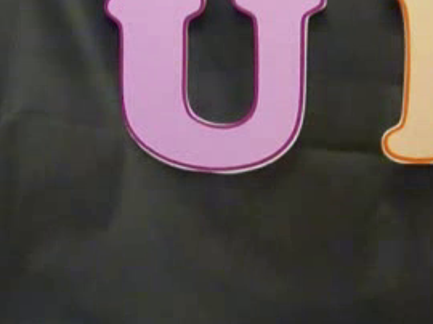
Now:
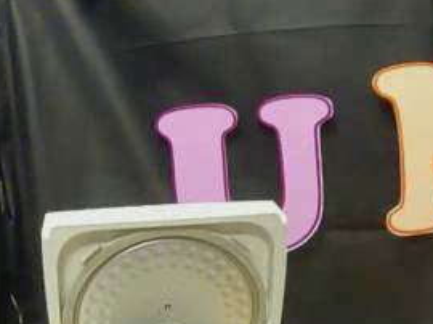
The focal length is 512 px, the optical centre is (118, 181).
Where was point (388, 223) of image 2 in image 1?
[383, 145]
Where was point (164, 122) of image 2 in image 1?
[115, 2]
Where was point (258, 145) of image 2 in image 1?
[230, 34]
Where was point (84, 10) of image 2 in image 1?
out of view
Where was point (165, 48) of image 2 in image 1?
out of view
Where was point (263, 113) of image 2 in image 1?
out of view
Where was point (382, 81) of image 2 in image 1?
out of view
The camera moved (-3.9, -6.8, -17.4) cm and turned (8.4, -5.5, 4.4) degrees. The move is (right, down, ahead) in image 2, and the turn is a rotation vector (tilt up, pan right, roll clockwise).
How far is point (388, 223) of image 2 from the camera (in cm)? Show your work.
Match in image 1: (383, 145)
Lens distortion: too large to triangulate
Depth by eye ≈ 74.5 cm
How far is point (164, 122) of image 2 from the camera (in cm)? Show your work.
Match in image 1: (115, 2)
Lens distortion: too large to triangulate
Depth by eye ≈ 91.5 cm
